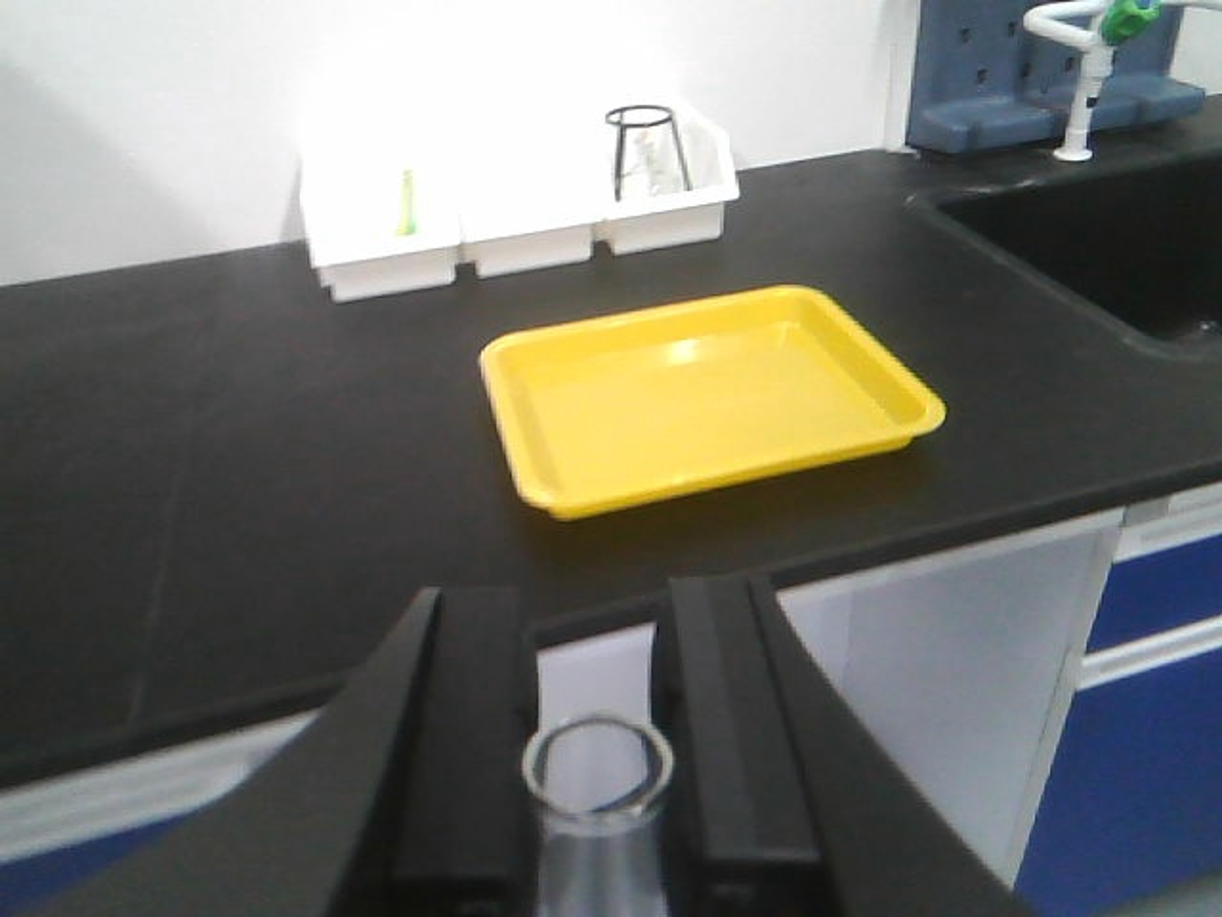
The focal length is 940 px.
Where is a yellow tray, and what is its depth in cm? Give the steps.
Position in the image: (646, 405)
Opposite edges: (501, 435), (885, 351)
Size in pixels = sqrt((885 - 501)^2 + (435 - 351)^2) = 393 px
Real size: about 33.2 cm
Depth = focal length * real size / size in pixels = 940 * 33.2 / 393 = 79.4 cm
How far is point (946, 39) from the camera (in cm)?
124.3
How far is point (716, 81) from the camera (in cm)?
122.4
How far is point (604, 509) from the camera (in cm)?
68.3
